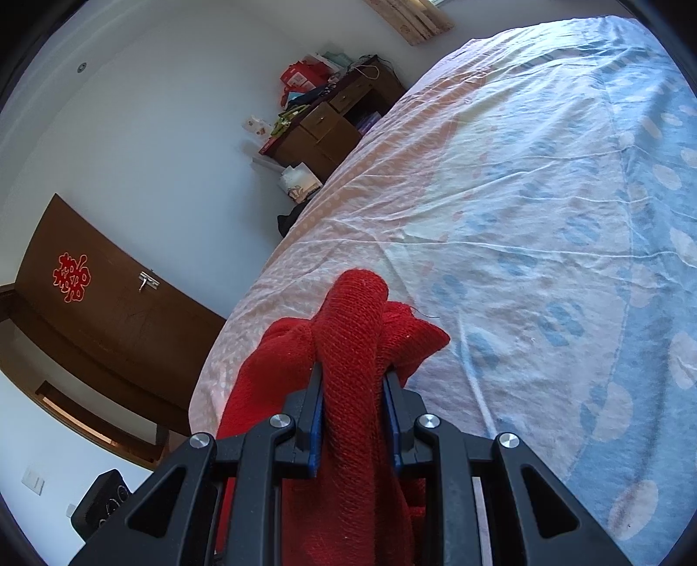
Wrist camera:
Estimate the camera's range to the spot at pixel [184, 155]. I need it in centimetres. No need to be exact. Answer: I'd say 143 cm.
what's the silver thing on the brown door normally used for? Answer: opening and closing the door
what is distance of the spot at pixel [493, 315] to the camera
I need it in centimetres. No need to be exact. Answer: The spot at pixel [493, 315] sits about 15 cm away.
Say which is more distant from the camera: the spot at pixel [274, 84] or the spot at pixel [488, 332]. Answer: I'd go with the spot at pixel [274, 84].
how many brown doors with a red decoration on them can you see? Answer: There is one.
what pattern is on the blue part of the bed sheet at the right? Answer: pale oval spots
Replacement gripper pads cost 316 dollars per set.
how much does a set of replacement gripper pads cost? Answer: A set costs 316 dollars.
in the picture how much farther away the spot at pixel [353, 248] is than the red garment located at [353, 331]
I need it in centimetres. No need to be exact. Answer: Close to 19 cm.
